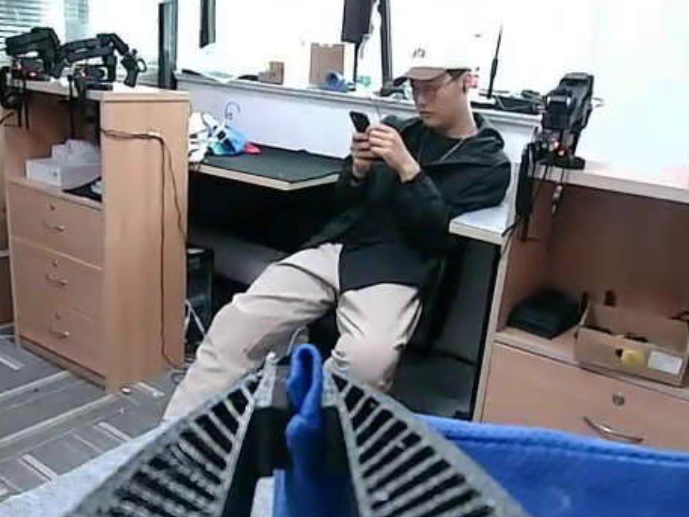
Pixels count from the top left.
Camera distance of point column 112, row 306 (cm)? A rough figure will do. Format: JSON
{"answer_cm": 195}

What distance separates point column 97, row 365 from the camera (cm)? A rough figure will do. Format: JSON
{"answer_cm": 204}

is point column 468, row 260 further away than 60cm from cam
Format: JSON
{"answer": true}

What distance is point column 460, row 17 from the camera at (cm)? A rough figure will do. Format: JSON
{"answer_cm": 236}

